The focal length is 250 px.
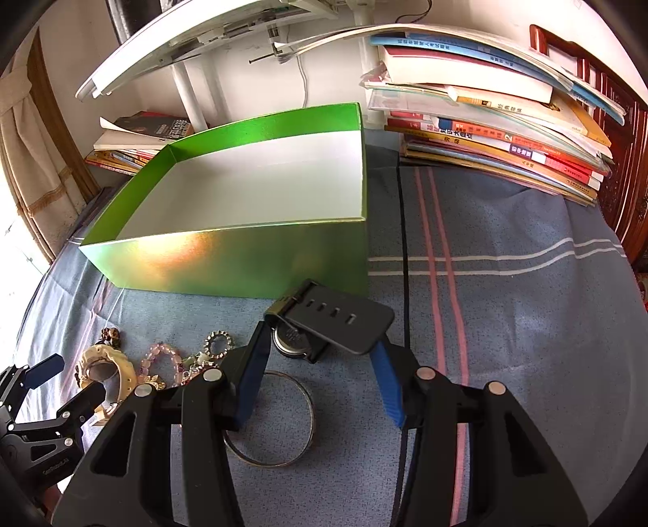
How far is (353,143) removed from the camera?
271 millimetres

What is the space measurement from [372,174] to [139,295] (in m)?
0.280

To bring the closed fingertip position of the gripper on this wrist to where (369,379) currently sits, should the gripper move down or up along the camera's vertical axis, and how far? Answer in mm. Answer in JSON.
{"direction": "down", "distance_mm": 31}

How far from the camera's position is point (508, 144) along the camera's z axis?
197 mm

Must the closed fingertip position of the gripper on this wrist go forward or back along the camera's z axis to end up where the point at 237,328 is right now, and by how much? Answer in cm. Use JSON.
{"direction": "forward", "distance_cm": 4.1}

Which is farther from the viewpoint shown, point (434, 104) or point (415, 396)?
point (434, 104)

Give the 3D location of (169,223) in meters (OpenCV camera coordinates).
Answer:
(-0.190, -0.050, 0.268)

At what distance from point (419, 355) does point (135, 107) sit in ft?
2.548

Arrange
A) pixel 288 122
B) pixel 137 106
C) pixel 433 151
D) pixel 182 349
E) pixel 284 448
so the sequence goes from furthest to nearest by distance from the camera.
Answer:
pixel 137 106
pixel 288 122
pixel 433 151
pixel 182 349
pixel 284 448

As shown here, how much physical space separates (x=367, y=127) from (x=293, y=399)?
0.394 metres

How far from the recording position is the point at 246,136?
276 mm

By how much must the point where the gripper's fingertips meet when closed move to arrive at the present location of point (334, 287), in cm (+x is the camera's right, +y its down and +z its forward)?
(0.8, -2.2, 2.7)

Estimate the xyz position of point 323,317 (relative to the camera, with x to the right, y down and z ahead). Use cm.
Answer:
(0.1, 2.4, 10.7)

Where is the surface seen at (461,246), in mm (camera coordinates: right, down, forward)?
(115, -14, 180)

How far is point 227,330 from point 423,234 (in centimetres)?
17.3

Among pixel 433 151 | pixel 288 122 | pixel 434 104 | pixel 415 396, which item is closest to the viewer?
pixel 415 396

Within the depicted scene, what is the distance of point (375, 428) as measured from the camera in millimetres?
114

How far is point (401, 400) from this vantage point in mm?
67

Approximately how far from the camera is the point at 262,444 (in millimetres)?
115

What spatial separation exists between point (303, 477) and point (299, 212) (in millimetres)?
214

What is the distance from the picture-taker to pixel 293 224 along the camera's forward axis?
11.6cm

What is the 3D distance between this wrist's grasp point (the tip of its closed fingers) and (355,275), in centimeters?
3.8

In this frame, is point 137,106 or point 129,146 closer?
point 129,146

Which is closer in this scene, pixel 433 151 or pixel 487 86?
pixel 487 86

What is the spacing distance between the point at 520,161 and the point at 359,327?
0.898 ft

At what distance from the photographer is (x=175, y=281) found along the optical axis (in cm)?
17.8

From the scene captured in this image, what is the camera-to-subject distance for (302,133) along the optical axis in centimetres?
27.0
